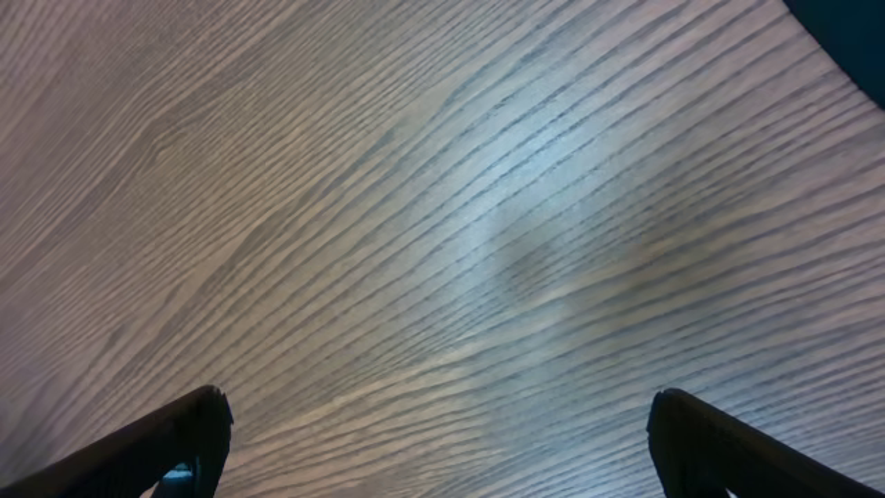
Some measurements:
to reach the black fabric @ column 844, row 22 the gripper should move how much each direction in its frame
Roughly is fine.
16 cm to the right, 8 cm up, 13 cm forward
